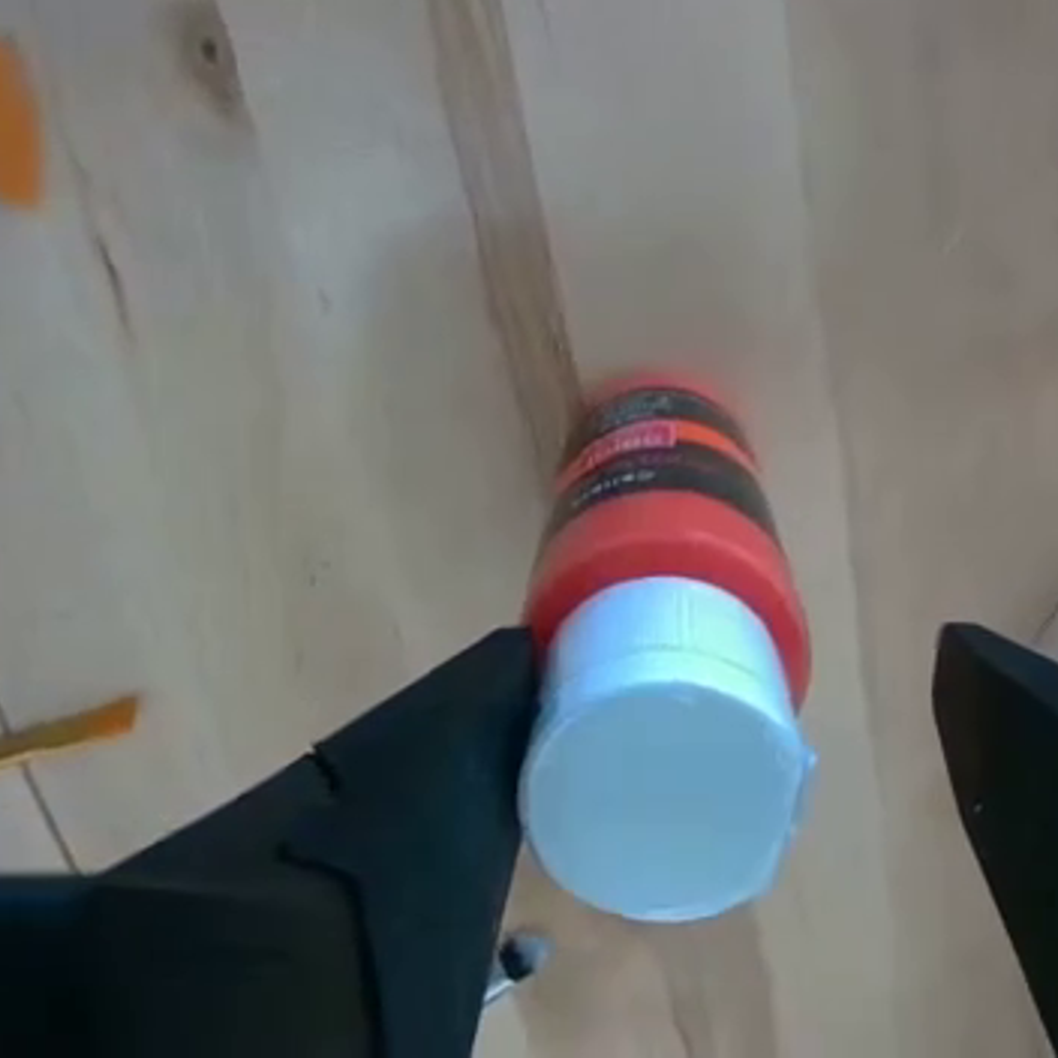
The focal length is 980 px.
<question>Any idea how wide the white cap is?</question>
<answer>24 millimeters or so.</answer>
<question>What's the distance to the white cap from the camera position?</question>
<answer>Maybe 86 millimeters.</answer>
